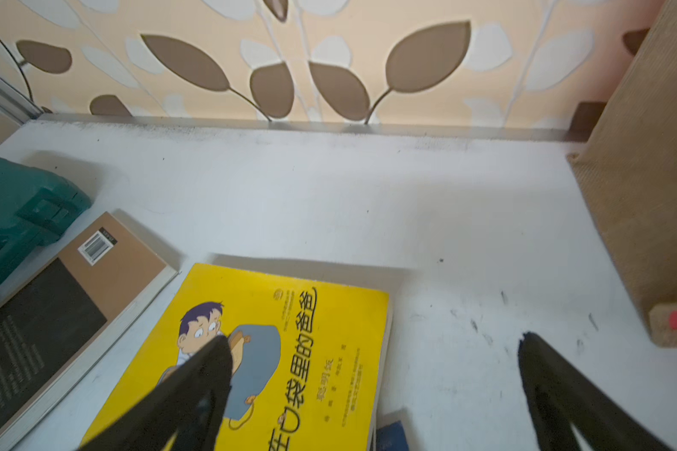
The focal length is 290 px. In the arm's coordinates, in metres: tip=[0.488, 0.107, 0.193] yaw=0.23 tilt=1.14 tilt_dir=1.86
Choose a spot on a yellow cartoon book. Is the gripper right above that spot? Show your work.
Yellow cartoon book: at (262, 360)
Going straight down, the gripper lands at: (397, 403)
Error right in the image ≈ -0.107 m
Error up in the image ≈ 0.024 m
Image right, in the arm's axes = (cos(yaw), sin(yaw)) = (cos(0.23), sin(0.23)) = (0.974, 0.228)
Image up, in the arm's axes = (-sin(yaw), cos(yaw)) = (-0.228, 0.974)
Move = error right · image right + error up · image up = -0.107 · (0.974, 0.228) + 0.024 · (-0.228, 0.974) = (-0.110, -0.001) m
Target = tip + move = (0.488, 0.107) + (-0.110, -0.001) = (0.378, 0.106) m
Length of the move = √((-0.110)² + (-0.001)²) = 0.110 m
Lined up (within 0.02 m)? 0.110 ≥ 0.02, so no
